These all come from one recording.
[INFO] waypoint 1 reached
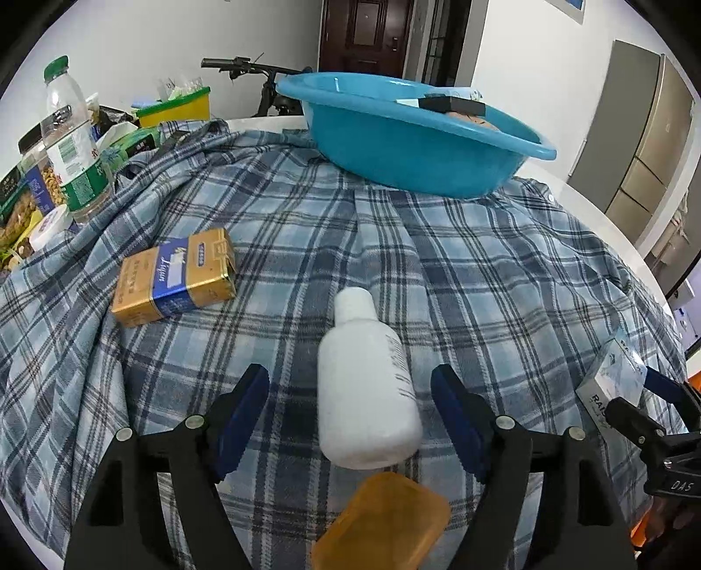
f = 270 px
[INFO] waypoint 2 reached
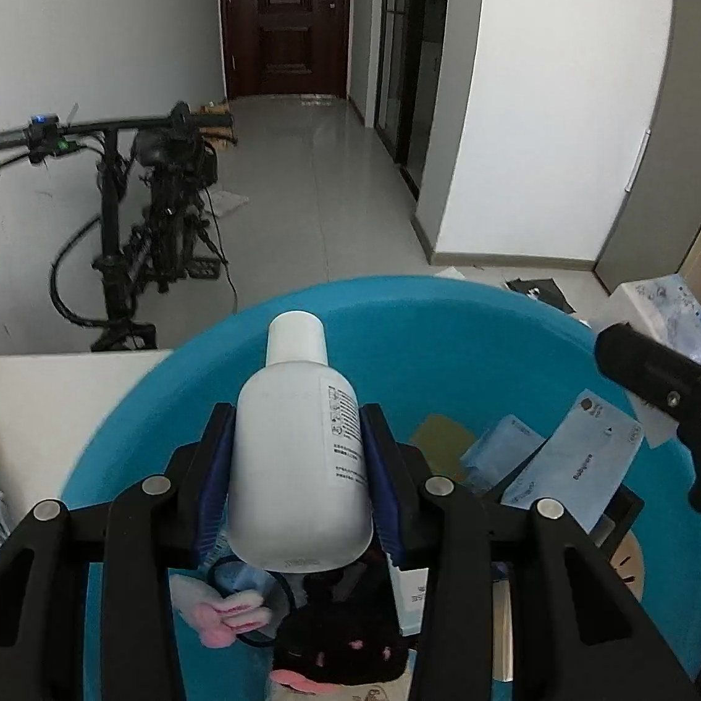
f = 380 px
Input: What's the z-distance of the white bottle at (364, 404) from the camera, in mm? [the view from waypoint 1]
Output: 88 millimeters
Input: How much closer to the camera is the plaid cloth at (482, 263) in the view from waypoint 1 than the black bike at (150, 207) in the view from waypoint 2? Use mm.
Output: 770 millimeters
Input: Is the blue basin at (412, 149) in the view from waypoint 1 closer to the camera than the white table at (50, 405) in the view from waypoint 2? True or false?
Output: true
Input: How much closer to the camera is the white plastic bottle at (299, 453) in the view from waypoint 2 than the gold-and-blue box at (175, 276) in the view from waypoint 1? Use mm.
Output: 49 millimeters
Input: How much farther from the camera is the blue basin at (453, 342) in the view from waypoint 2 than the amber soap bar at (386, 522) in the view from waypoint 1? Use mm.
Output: 123 millimeters
